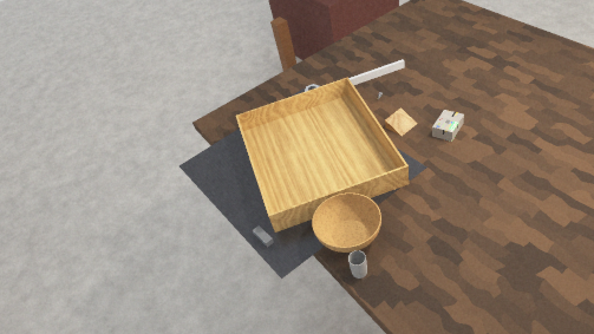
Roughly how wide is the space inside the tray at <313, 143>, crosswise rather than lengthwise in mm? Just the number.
298

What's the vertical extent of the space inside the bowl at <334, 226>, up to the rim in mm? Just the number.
48

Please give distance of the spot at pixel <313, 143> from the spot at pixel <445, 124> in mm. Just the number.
314

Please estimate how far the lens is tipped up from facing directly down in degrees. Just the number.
47

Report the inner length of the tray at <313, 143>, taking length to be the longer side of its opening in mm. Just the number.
355

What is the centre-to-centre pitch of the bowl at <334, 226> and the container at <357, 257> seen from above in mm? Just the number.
87

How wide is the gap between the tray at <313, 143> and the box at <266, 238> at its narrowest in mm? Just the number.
17

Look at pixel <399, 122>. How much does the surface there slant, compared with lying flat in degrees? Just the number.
25

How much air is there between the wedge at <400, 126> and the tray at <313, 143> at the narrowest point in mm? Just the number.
30

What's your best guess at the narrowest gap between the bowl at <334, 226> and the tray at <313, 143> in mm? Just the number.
8

